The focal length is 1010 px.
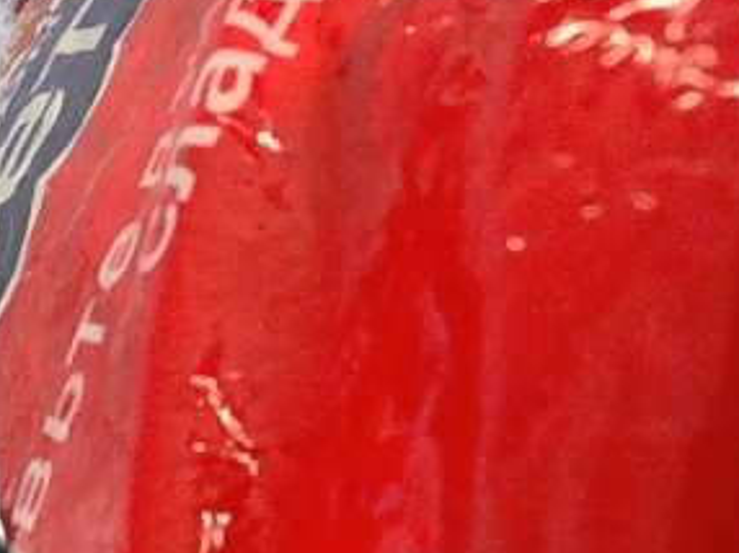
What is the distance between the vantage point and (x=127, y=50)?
0.09m

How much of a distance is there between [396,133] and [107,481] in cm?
2.8

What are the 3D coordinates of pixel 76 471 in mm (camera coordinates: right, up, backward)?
(-19, -12, -64)

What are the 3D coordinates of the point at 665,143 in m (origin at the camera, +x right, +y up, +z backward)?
(0.016, 0.007, -0.058)

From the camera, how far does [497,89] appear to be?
62mm

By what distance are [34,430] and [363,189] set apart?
0.03 metres

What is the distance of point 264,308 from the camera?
0.209ft

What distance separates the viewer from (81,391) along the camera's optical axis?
6.7 centimetres

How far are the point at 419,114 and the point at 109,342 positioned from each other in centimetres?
2.5

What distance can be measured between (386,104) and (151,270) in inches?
0.74

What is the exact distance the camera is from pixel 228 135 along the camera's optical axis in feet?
0.22

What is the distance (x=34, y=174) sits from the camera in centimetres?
8.8

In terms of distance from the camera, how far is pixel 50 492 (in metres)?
0.07

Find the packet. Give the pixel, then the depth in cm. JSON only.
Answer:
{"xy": [525, 213], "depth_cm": 6.0}

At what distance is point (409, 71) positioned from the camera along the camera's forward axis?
0.215 ft
